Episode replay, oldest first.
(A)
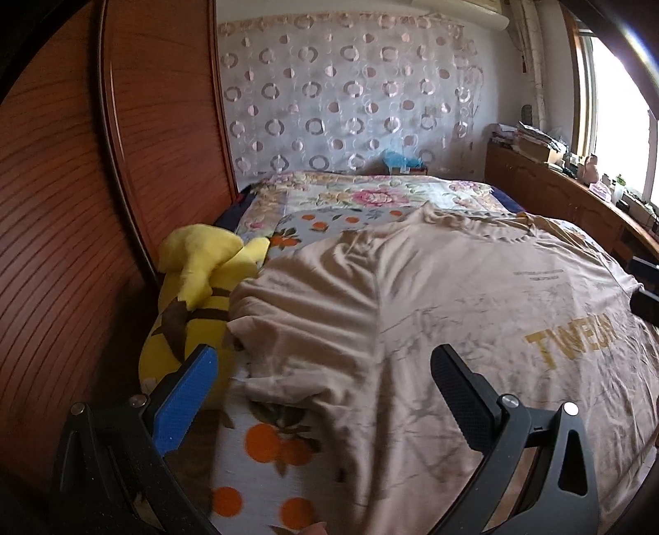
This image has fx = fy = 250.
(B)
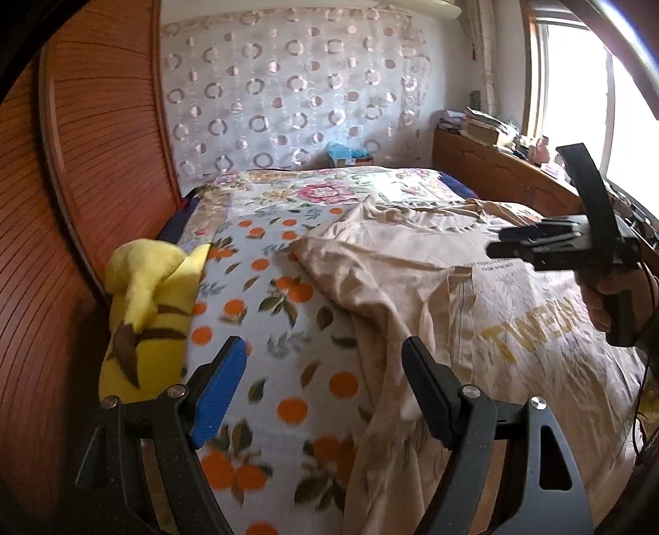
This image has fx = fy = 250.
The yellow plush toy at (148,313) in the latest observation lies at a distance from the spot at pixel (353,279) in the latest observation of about 11.5 inches.
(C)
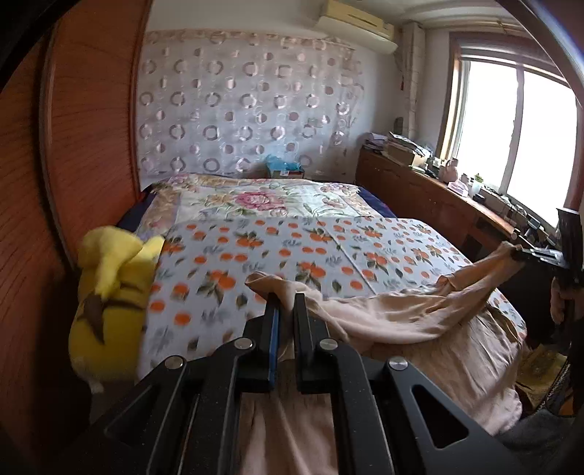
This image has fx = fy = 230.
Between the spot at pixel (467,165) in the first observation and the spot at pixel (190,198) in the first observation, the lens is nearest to the spot at pixel (190,198) in the first observation.
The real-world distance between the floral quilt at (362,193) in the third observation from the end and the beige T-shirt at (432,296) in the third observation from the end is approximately 39.7 inches.
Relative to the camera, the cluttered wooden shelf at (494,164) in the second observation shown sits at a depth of 53.9 inches.
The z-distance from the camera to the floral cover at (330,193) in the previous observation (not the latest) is 42.1 inches.
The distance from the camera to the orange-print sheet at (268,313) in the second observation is 8.6 inches.
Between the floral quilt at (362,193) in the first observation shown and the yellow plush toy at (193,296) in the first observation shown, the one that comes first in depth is the yellow plush toy.
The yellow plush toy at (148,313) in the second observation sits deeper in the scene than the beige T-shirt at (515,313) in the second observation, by 3.9 inches.
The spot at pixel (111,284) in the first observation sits 17.0 inches from the camera.
